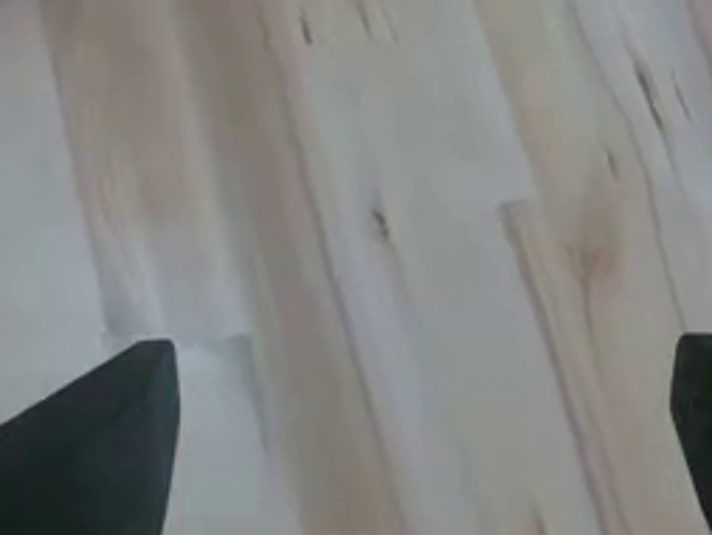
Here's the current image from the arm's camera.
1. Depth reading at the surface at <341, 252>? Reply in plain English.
The distance from the camera to the surface at <341, 252> is 31.3 centimeters.
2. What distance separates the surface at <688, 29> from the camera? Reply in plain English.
In camera coordinates, the surface at <688, 29> has a depth of 43.1 centimeters.
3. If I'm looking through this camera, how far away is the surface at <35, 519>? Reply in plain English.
Looking through the camera, the surface at <35, 519> is about 6.9 centimeters away.
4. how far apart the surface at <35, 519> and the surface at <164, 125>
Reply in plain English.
Straight-line distance, the surface at <35, 519> to the surface at <164, 125>: 23.8 centimeters.
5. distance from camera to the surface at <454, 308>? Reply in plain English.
Looking through the camera, the surface at <454, 308> is about 32.8 centimeters away.
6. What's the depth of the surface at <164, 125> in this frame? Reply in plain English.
Measured from the camera, the surface at <164, 125> is 29.5 centimeters away.
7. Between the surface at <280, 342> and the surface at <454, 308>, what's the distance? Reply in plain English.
The estimated distance from the surface at <454, 308> to the surface at <280, 342> is 6.9 centimeters.
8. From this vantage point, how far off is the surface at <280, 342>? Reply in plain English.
The photo places the surface at <280, 342> at a depth of 29.4 centimeters.
